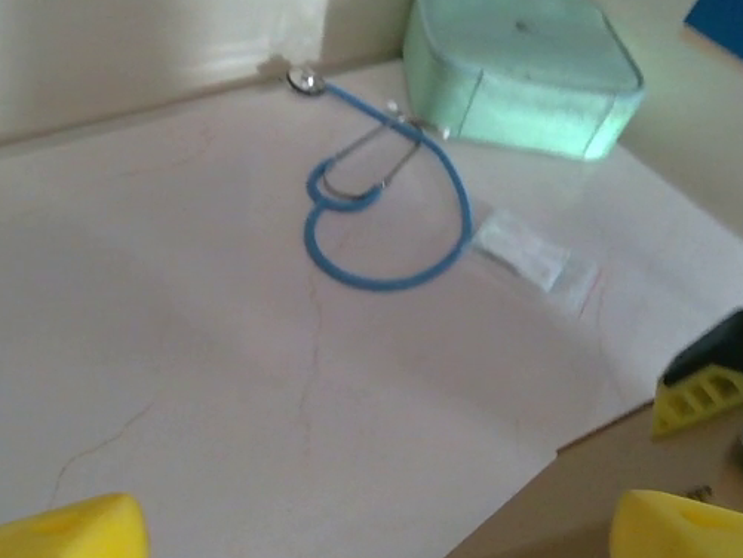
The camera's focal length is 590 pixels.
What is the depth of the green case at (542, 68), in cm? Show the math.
Actual span ≈ 27.7 cm
Edges: (404, 42), (643, 87)
Apparent span = √((643 − 404)² + (87 − 42)²) = 243 px
Depth = focal length × actual span ÷ apparent span = 590 × 27.7 ÷ 243 = 67.3 cm
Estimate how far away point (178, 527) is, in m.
0.357
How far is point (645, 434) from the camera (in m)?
0.287
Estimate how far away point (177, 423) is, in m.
0.397
